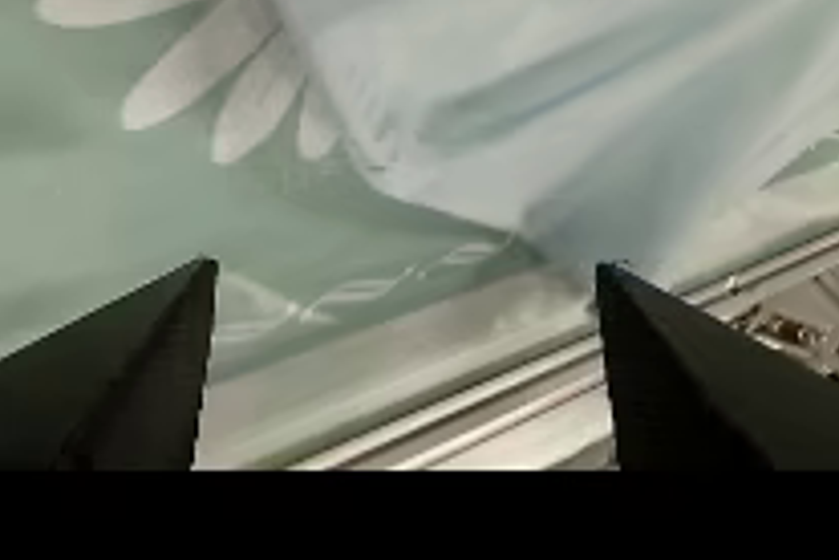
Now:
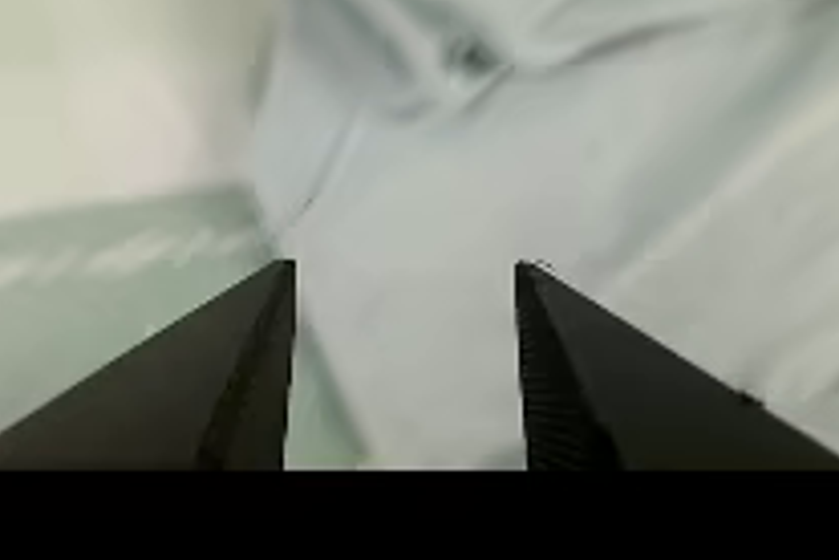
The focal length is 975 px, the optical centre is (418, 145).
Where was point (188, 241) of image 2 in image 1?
out of view
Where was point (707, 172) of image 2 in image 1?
out of view
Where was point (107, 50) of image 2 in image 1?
out of view
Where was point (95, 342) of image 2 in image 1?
out of view
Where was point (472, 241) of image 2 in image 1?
out of view
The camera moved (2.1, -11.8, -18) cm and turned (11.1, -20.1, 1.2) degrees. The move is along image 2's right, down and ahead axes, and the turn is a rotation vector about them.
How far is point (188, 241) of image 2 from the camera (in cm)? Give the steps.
Match in image 1: out of view, so can't triangulate
Depth ≈ 26.7 cm
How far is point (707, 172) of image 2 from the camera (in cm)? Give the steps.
Match in image 1: out of view, so can't triangulate
Depth ≈ 31.1 cm
